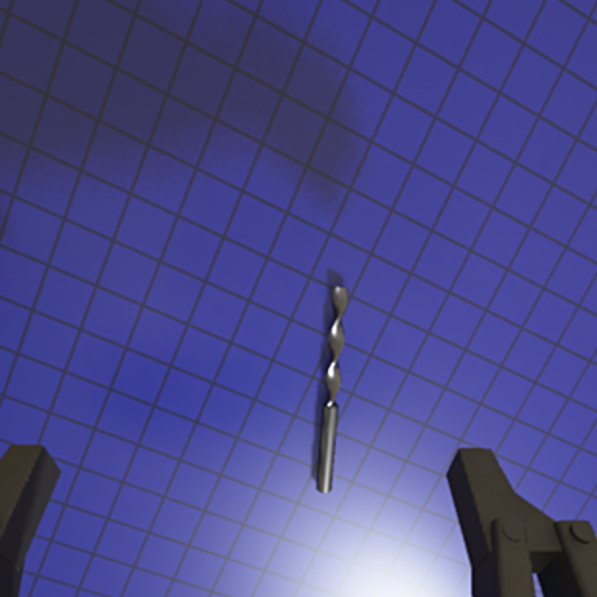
**Question:** sideways move needed to align with the drill bit?
**Answer:** Laterally, the drill bit lies away from the gripper tips by 25 mm right.

**Question:** How far forward until the jaws are level with the spot at [327, 445]?
**Answer:** The approach depth from the fingertips to the spot at [327, 445] is about 35 mm.

**Question:** From the fingertips, how far forward (along the gripper axis) is the drill bit?
**Answer:** Along the gripper's pointing direction, the drill bit lies ahead of the fingertips by 48 mm.

**Question:** Estimate the straight-line distance from the gripper tips to the spot at [590, 462].
**Answer:** The Euclidean distance from the gripper fingertips to the spot at [590, 462] is 160 mm.

**Question:** Need the left-right offset of the spot at [327, 445] wrt the fingertips.
**Answer:** The arm's lateral step to align the jaws with the spot at [327, 445] is 24 mm right.

